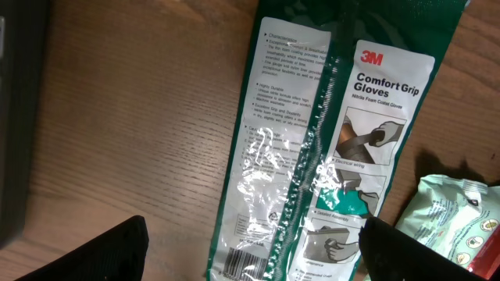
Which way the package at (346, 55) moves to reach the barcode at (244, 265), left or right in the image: left.
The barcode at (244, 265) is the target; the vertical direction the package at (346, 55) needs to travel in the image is down.
